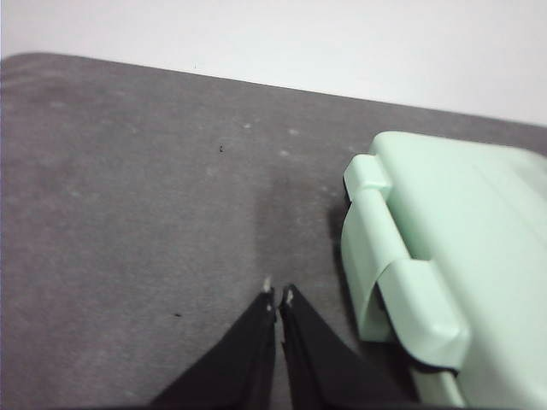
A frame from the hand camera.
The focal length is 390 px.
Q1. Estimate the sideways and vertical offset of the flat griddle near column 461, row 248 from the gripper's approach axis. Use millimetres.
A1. Right by 97 mm, down by 25 mm.

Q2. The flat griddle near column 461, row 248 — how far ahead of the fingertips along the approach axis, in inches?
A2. 3.4 in.

